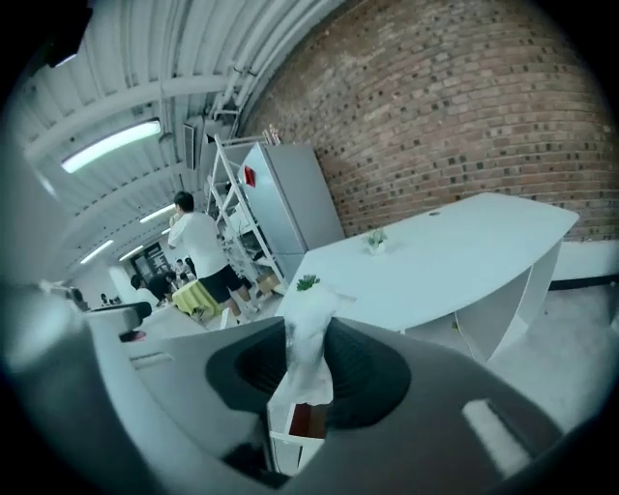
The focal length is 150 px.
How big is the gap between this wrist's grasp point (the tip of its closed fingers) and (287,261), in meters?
1.194

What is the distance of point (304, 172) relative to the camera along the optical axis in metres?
1.085

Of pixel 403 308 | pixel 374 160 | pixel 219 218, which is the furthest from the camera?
pixel 219 218

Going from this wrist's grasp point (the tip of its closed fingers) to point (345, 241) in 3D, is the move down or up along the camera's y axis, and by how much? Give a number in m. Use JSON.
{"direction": "up", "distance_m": 0.073}

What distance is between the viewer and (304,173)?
108.4 cm

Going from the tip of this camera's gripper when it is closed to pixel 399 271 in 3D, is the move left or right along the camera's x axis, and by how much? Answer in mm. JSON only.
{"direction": "right", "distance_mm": 255}

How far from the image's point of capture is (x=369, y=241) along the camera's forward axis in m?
0.501

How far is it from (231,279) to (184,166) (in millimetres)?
2874

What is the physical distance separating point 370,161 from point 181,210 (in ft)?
6.019

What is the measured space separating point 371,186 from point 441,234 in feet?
2.458

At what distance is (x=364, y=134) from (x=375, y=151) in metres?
0.151

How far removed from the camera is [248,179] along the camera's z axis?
1045 mm

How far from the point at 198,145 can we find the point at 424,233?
9.889ft

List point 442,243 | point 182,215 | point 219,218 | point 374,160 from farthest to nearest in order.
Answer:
point 219,218 > point 182,215 > point 374,160 > point 442,243

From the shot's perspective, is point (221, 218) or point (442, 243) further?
point (221, 218)

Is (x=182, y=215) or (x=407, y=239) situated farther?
(x=182, y=215)

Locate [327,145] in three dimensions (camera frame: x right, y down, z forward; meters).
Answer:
(0.132, -0.857, 1.114)

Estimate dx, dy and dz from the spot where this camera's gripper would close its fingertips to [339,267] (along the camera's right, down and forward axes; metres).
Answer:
(0.112, 0.031, 0.432)

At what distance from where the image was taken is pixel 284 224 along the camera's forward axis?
1.046 m

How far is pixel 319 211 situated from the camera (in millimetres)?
1179

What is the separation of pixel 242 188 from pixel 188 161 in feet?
6.333

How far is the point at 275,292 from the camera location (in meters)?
2.043

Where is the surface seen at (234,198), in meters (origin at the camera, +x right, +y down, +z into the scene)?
(-0.920, -0.551, 1.578)

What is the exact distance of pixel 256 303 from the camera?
1.910 meters

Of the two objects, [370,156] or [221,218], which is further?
[221,218]

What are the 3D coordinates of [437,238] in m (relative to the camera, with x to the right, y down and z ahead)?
(0.440, -0.023, 0.420)

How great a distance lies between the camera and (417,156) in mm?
730
